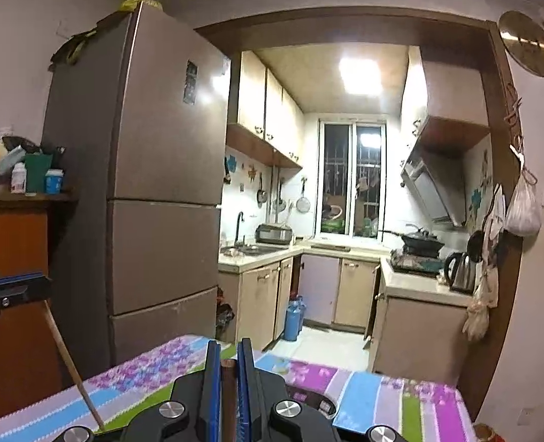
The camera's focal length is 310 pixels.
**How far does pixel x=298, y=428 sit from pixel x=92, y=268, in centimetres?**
95.6 cm

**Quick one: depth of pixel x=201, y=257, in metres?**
1.187 m

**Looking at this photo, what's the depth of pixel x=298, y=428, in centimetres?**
6.7 cm

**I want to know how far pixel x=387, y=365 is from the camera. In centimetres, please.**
142.1 cm

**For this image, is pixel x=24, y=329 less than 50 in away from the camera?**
yes

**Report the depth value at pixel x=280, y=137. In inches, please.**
105.0 in

